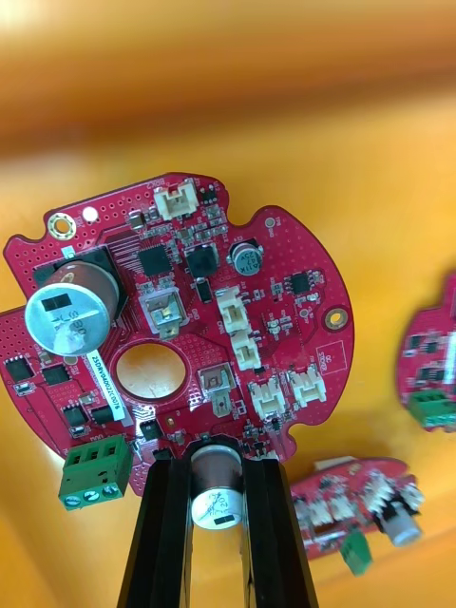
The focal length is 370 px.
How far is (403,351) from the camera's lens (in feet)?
0.537

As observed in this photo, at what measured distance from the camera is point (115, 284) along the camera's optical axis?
0.116 metres

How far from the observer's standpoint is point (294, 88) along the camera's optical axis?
0.112 metres

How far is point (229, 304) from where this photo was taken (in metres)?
0.126

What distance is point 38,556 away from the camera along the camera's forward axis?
0.532 ft

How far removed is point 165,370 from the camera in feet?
0.437

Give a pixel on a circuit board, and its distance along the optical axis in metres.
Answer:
(284, 313), 0.133 metres

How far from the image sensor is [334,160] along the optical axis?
0.123m

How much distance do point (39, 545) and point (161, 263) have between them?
5.48 inches

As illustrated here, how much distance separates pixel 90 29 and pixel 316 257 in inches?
3.69

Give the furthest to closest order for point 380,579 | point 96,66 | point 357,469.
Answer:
point 380,579 → point 357,469 → point 96,66

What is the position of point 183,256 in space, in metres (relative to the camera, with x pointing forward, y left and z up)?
(0.120, 0.011, 0.012)

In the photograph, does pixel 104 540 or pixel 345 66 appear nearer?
pixel 345 66

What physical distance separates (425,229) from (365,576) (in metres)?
0.219

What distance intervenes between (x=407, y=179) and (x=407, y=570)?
244 mm

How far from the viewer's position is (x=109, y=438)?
0.451 ft

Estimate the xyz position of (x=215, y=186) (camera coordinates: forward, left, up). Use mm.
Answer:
(116, 1, 33)
